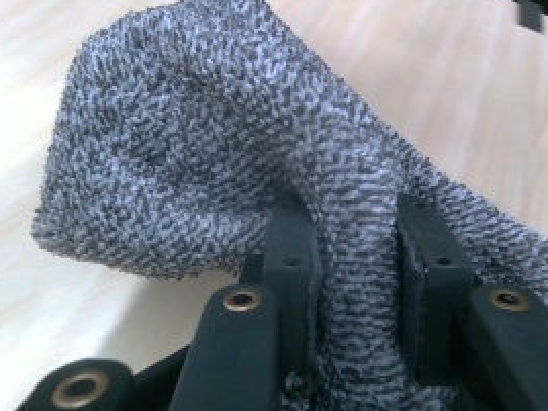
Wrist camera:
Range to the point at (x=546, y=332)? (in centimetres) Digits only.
5.8

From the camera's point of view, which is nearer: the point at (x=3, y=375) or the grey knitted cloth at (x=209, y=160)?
grey knitted cloth at (x=209, y=160)

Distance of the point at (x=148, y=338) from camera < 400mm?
yes

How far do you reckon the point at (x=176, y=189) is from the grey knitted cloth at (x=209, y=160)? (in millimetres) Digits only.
10

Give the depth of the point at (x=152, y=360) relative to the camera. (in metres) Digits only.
0.155

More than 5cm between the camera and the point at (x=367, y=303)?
yes

